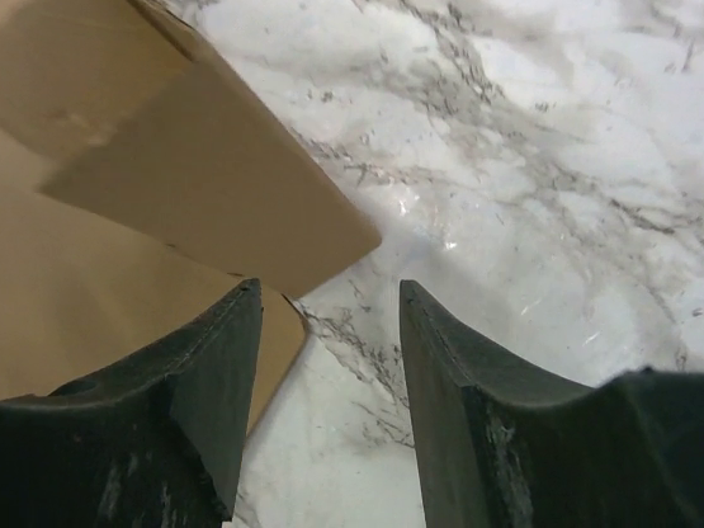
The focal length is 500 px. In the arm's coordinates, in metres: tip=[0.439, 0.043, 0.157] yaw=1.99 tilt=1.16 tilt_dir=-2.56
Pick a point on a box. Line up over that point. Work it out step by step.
Box: pixel (133, 184)
Where the gripper would land: (422, 323)
Offset right in the picture: about -0.065 m
Offset up in the picture: about 0.038 m
Picture right, in the arm's axes = (cos(yaw), sin(yaw)) = (cos(1.99), sin(1.99)) = (-0.407, 0.913)
Picture up, in the arm's axes = (-sin(yaw), cos(yaw)) = (-0.913, -0.407)
Move = offset right * picture right + offset up * picture up = -0.065 * (-0.407, 0.913) + 0.038 * (-0.913, -0.407) = (-0.008, -0.075) m
New position = tip + move = (0.439, 0.043) + (-0.008, -0.075) = (0.431, -0.032) m
Distance to move = sqrt((-0.008)^2 + (-0.075)^2) = 0.075 m
Lined up before moving (within 0.02 m)? 0.075 >= 0.02, so no
